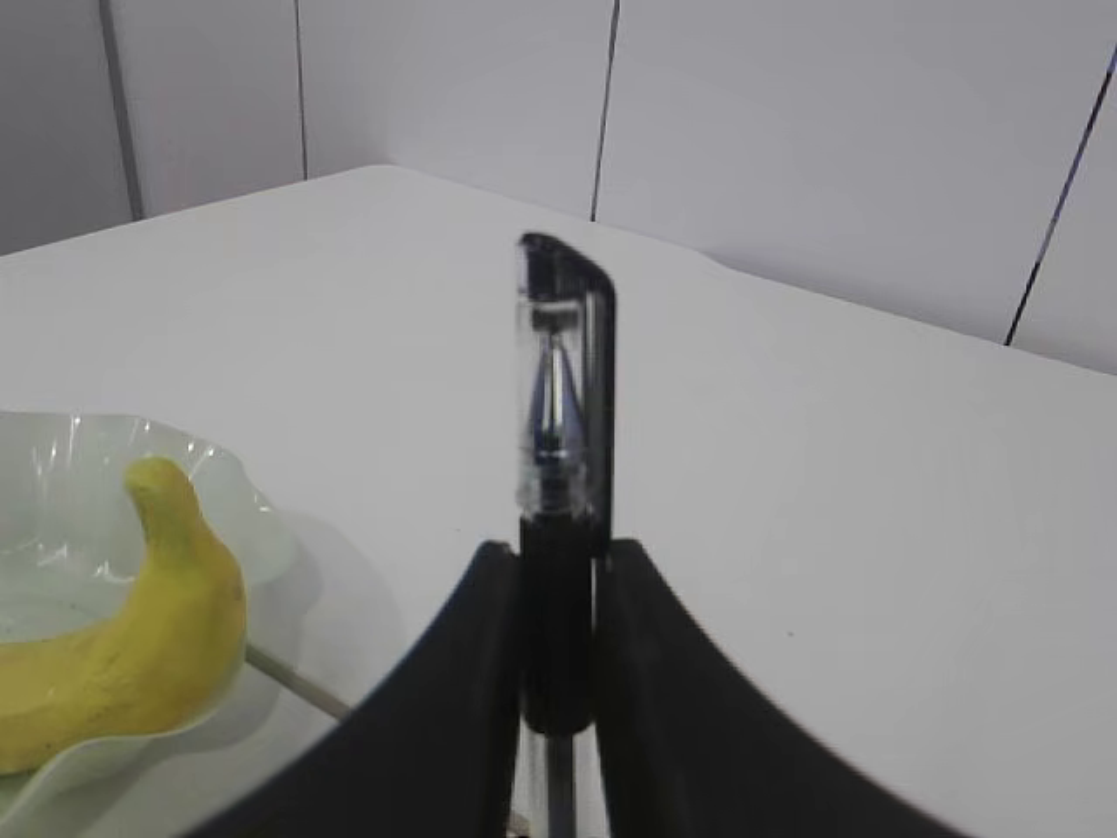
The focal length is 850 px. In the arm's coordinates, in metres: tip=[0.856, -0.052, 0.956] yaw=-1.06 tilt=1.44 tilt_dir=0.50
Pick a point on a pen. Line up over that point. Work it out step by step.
Pen: pixel (561, 522)
Where the gripper would land: (553, 565)
Gap right in the image ≈ -0.001 m
Gap up in the image ≈ -0.005 m (measured in the arm's xy plane; from this camera angle, the point appears above the landing spot)
Image right, in the arm's axes = (cos(yaw), sin(yaw)) = (cos(-1.06), sin(-1.06)) = (0.489, -0.872)
Image up, in the arm's axes = (-sin(yaw), cos(yaw)) = (0.872, 0.489)
Move = gap right * image right + gap up * image up = -0.001 * (0.489, -0.872) + (-0.005) * (0.872, 0.489) = (-0.005, -0.002) m
Target = tip + move = (0.856, -0.052) + (-0.005, -0.002) = (0.851, -0.054) m
Length of the move = sqrt((-0.005)^2 + (-0.002)^2) = 0.005 m
Lined up before the move (within 0.02 m)? 0.005 < 0.02, so yes
